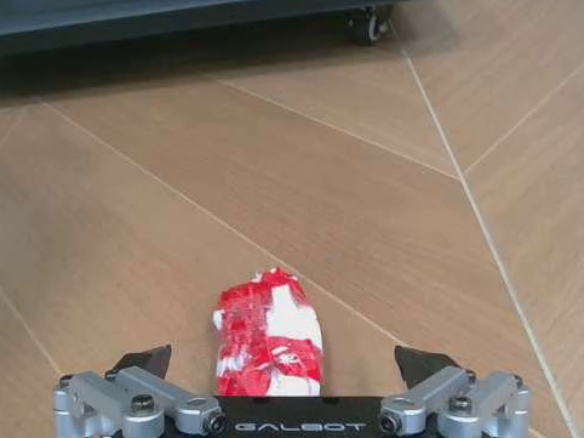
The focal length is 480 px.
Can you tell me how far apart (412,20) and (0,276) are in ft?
1.63

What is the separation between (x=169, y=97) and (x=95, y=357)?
29.8 cm

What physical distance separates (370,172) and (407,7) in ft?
1.05

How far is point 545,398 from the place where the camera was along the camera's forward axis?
0.744 ft

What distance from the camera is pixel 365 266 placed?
297mm

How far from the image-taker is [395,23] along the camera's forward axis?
559 millimetres

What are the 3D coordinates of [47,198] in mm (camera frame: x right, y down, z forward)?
(-198, -17, 374)

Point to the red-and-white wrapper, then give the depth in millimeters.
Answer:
(269, 331), 239 millimeters

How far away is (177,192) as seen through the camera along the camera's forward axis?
0.37m

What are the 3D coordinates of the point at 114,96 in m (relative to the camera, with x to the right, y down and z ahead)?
(-0.186, -0.128, 0.492)

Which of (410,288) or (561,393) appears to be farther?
(410,288)

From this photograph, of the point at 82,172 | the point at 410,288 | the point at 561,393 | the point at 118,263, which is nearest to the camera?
the point at 561,393

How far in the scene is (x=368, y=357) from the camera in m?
0.25

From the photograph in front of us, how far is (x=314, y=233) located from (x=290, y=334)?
0.10m

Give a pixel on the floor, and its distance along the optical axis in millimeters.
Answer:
[388, 194], 346 millimeters

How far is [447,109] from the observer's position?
421 mm

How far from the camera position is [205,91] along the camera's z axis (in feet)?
1.58

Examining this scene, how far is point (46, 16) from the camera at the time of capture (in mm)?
441

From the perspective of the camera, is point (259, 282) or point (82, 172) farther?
point (82, 172)
